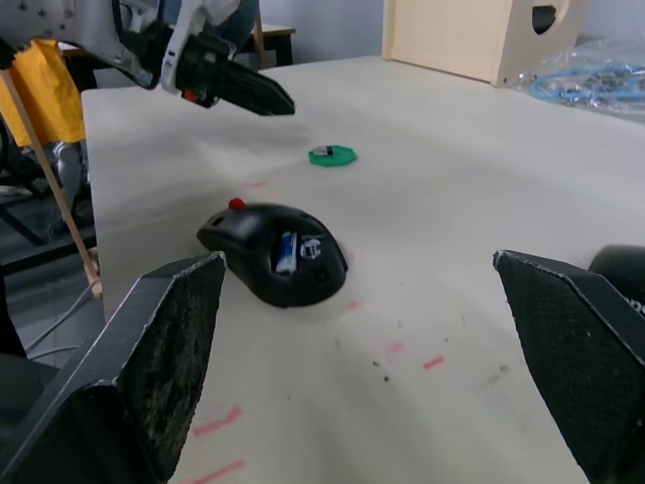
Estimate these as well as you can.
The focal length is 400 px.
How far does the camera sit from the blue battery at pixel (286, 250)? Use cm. Approximately 23.0 centimetres.
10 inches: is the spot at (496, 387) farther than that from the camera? no
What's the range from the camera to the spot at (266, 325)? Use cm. It's 20.9 centimetres away.
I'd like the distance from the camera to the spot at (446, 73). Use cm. About 73.2 centimetres from the camera.
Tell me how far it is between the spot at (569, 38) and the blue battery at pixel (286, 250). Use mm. It's about 698 millimetres.
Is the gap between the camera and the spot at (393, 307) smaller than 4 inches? no
